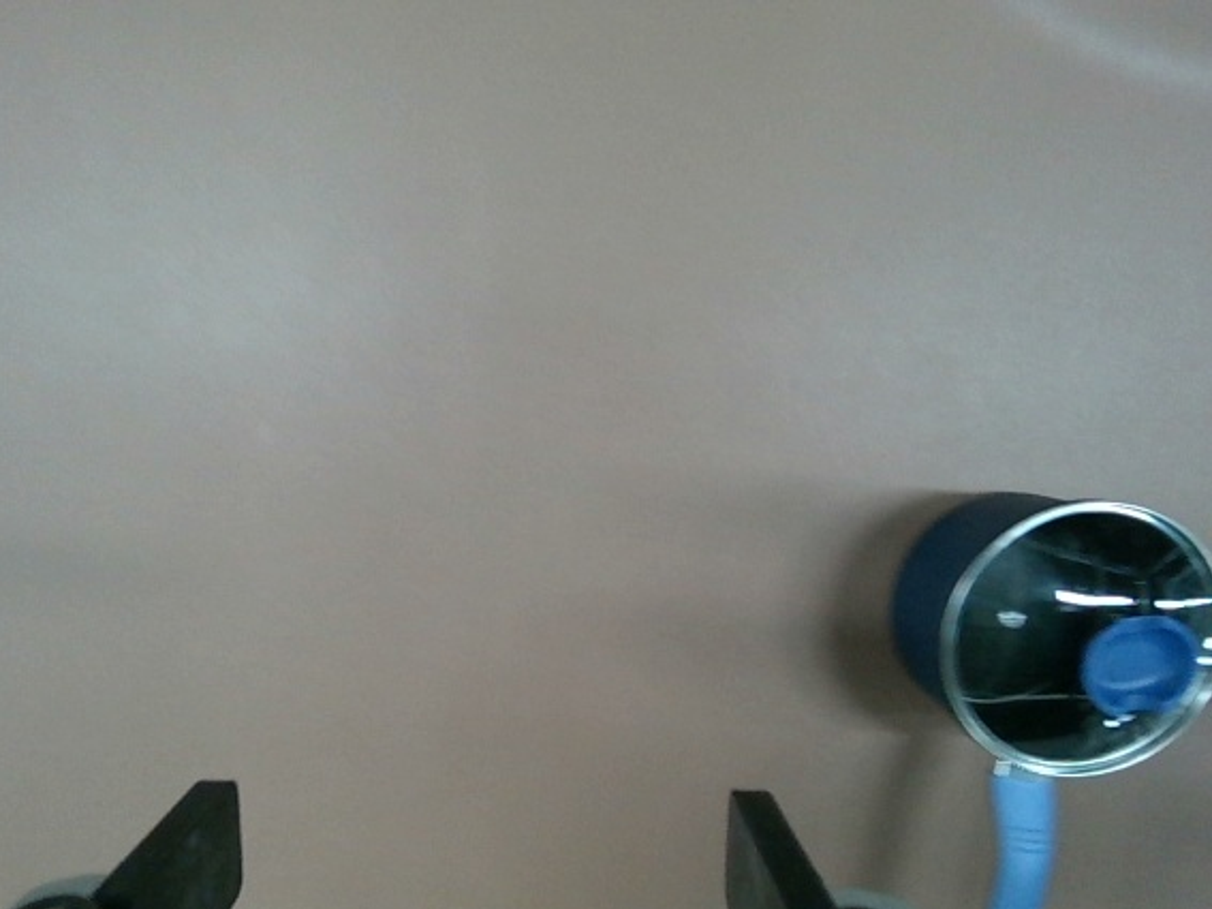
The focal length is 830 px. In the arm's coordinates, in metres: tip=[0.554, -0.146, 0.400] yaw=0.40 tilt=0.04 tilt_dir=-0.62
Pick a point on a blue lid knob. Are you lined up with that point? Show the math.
Blue lid knob: at (1140, 668)
Where the gripper would land: (510, 541)
Error right in the picture: about 0.347 m
Error up in the picture: about -0.059 m
Picture right, in the arm's axes = (cos(yaw), sin(yaw)) = (cos(0.40), sin(0.40)) = (0.921, 0.389)
Picture up, in the arm's axes = (-sin(yaw), cos(yaw)) = (-0.389, 0.921)
Move = error right * picture right + error up * picture up = 0.347 * (0.921, 0.389) + (-0.059) * (-0.389, 0.921) = (0.343, 0.081) m
Target = tip + move = (0.554, -0.146) + (0.343, 0.081) = (0.897, -0.065) m
Length of the move = sqrt(0.343^2 + 0.081^2) = 0.352 m
Lined up (within 0.02 m)? 0.352 >= 0.02, so no
